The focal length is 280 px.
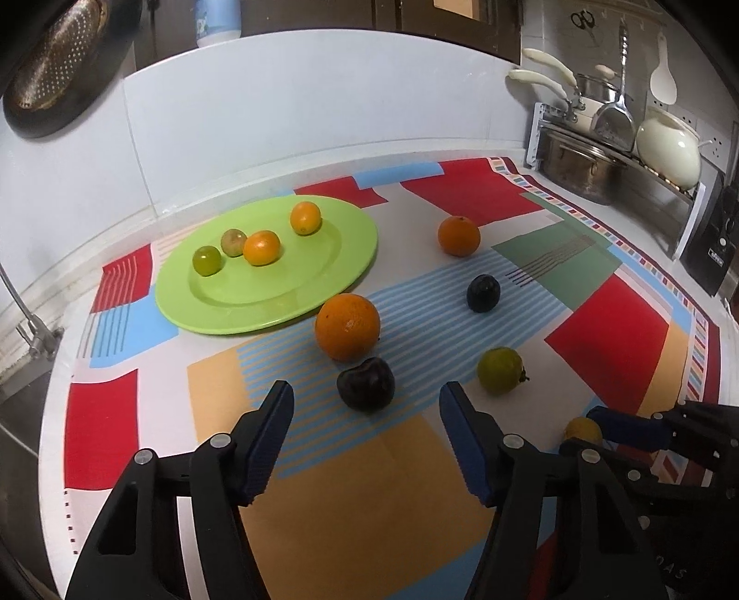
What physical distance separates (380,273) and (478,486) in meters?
0.193

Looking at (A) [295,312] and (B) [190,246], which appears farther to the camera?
(B) [190,246]

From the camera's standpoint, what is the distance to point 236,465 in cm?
6.6

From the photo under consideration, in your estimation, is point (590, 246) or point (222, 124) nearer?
point (222, 124)

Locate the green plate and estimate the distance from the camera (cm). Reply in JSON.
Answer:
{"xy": [277, 305], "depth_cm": 19.8}

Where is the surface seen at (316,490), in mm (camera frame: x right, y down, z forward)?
(-25, 89, 121)

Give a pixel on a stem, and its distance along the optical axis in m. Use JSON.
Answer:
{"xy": [524, 377], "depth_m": 0.143}

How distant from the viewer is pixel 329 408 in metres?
0.155

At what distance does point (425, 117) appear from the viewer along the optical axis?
0.372 meters

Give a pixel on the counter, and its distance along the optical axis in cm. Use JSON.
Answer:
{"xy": [287, 178], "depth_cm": 33.5}

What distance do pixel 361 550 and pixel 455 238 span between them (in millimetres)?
241

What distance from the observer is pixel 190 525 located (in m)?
0.099

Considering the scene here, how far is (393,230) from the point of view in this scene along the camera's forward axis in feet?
0.959

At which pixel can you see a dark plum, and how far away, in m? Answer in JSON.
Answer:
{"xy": [366, 384], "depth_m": 0.140}

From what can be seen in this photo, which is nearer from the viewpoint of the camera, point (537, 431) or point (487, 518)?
point (487, 518)

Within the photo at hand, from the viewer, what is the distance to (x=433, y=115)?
1.230 ft

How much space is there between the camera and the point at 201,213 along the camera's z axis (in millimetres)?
304

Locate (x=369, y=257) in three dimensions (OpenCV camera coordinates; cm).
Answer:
(0.2, -4.4, 22.2)

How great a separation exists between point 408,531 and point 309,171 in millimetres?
391

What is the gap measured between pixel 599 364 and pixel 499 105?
51.7 centimetres

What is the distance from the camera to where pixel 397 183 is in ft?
1.251
